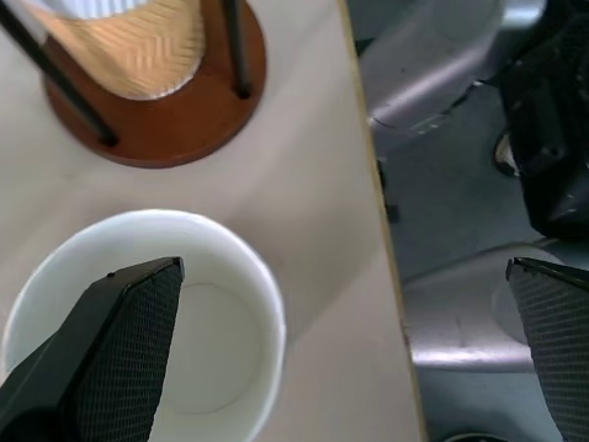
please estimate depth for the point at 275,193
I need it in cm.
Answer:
about 23.1 cm
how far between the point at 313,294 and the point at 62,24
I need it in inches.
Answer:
about 5.7 in
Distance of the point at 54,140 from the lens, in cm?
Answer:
about 23.3 cm
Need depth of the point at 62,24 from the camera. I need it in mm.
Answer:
about 163 mm
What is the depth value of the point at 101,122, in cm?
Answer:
about 20.6 cm
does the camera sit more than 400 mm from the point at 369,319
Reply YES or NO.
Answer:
NO
